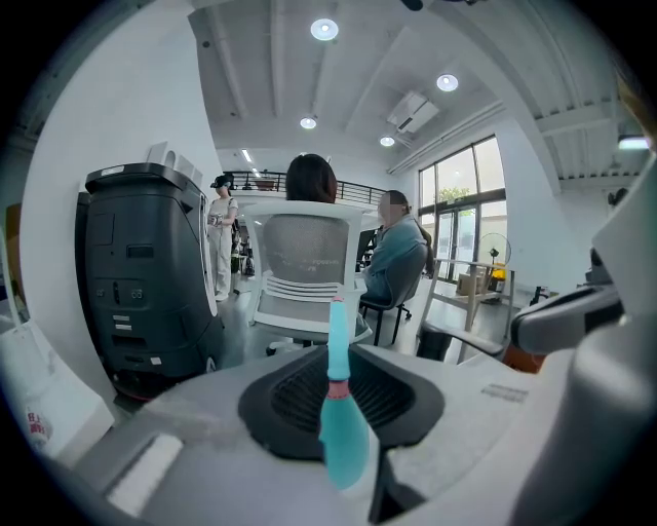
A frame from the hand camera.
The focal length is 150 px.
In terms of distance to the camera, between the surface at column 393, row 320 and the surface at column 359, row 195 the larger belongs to the surface at column 359, row 195.
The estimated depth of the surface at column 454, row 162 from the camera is 3.33 m.
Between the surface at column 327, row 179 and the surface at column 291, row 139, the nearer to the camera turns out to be the surface at column 327, row 179.
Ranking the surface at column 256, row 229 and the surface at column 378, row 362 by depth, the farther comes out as the surface at column 256, row 229.
